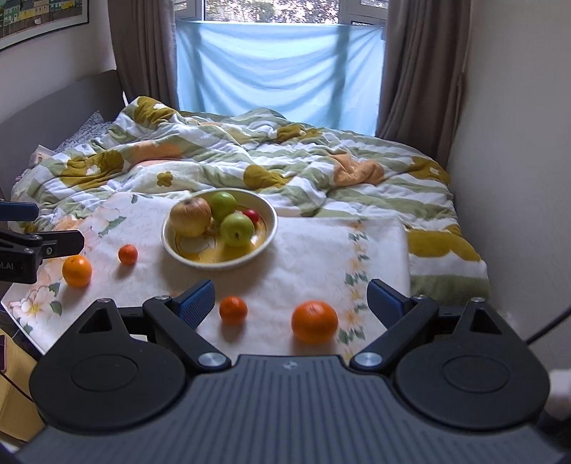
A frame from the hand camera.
In the actual world, pixel (426, 203) is how far from pixel (424, 171)? Round it. Don't use digits.
Answer:
twenty-seven centimetres
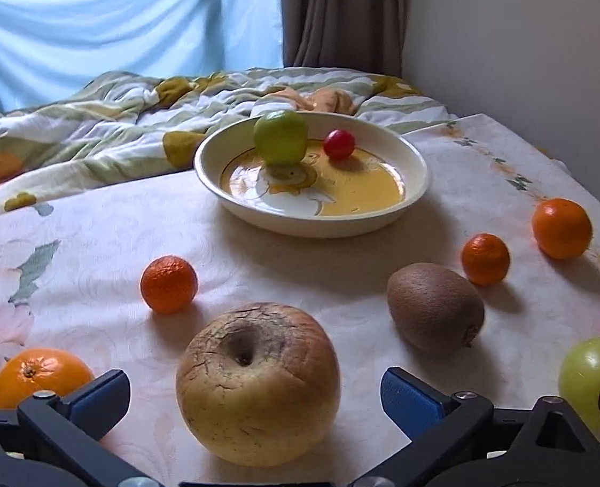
In the actual world, pixel (201, 86) is how far from pixel (41, 22)? Round it. Don't use digits.
Answer:
seventy-four centimetres
